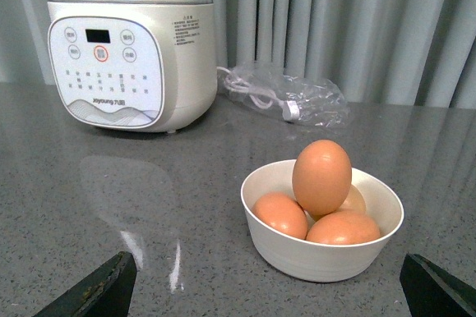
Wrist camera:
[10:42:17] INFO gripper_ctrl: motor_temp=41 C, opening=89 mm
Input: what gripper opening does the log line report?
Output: 89 mm
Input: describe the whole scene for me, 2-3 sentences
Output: A white bowl holding several brown eggs sits on a dark speckled countertop. Behind it on the left is a white kitchen appliance with a small display and buttons, with a coiled white cable in clear plastic next to it. Dark gripper fingers show at the lower edges of the frame.
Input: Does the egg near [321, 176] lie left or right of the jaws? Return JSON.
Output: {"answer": "right"}
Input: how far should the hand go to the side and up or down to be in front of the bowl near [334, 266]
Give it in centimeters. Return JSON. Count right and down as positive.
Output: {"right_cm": 5.5, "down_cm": 7.9}
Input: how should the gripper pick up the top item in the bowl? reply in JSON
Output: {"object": "top brown egg", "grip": "gentle, low force", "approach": "from above, fingers on opposite sides", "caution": "fragile shell, don't knock the eggs below"}
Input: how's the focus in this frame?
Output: Mostly sharp
